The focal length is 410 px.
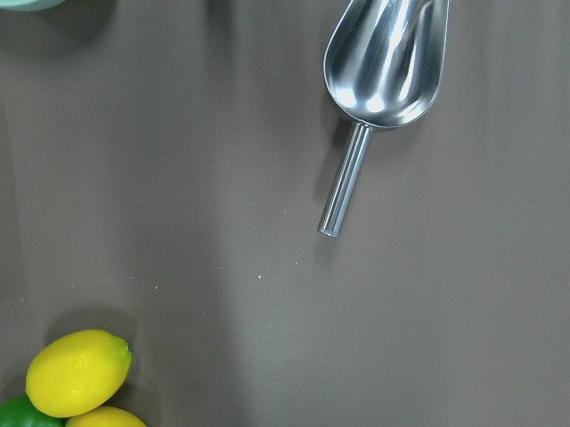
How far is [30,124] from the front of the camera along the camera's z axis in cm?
36.8

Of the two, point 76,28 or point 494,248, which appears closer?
point 76,28

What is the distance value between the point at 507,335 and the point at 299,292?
20.9cm

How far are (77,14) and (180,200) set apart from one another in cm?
18.5

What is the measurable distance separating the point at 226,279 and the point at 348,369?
0.148m

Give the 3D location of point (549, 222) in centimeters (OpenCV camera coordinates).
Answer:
(25.2, 1.0, 39.2)

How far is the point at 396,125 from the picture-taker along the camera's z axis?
1.085ft

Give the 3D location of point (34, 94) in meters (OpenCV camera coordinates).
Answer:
(-0.224, -0.105, 0.366)

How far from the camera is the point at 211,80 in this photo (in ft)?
1.212

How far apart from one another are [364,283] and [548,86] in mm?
249

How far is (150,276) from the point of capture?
386 millimetres

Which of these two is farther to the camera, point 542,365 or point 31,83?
point 542,365

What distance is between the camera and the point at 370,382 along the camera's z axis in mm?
404

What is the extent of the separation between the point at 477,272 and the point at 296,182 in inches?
7.68

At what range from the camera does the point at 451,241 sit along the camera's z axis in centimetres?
39.1

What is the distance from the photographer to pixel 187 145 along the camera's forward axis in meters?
0.375

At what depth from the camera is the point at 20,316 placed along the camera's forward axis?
38.6cm

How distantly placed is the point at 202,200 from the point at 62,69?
16.8 cm

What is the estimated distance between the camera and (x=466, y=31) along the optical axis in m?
0.371

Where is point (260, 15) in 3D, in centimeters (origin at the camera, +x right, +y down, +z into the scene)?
(-2.3, -17.5, 36.5)
